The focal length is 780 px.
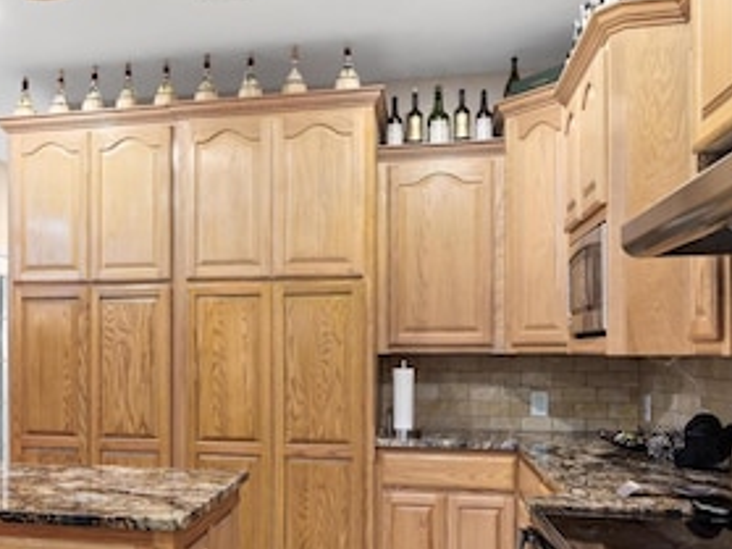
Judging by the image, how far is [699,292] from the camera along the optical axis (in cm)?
253

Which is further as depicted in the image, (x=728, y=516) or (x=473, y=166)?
(x=473, y=166)

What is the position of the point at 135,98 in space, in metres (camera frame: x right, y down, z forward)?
(-1.24, -0.92, 4.15)

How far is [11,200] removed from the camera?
13.0ft

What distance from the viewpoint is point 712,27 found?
7.09 feet

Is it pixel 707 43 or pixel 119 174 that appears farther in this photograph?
pixel 119 174

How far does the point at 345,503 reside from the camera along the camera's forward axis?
3578 millimetres

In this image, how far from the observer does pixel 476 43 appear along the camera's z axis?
13.5ft

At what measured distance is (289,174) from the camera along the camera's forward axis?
3.81 m

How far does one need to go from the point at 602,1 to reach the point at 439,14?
0.82 metres

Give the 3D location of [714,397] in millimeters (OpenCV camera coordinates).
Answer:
(1294, 492, 3222)

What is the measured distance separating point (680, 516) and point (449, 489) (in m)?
1.54

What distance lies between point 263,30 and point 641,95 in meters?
1.81

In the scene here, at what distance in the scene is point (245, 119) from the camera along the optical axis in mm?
3855

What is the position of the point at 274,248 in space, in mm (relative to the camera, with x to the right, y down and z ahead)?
(-458, -116, 3772)

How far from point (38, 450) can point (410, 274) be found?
2086mm

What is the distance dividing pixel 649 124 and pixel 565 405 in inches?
70.3

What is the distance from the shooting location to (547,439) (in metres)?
3.86

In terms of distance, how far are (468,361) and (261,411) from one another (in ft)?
3.94

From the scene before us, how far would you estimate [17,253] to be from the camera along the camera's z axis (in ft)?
12.7
